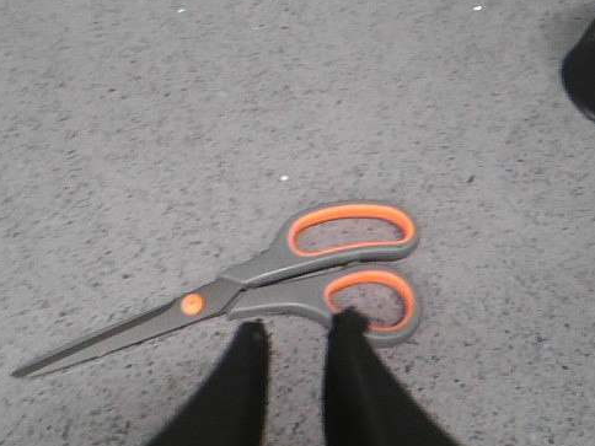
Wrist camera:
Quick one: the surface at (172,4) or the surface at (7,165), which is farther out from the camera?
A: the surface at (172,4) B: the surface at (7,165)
A: the surface at (172,4)

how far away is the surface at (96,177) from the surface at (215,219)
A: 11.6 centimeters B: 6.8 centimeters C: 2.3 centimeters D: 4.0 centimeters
B: 6.8 centimeters

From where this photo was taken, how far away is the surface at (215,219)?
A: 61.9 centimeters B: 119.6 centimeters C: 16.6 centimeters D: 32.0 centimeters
D: 32.0 centimeters

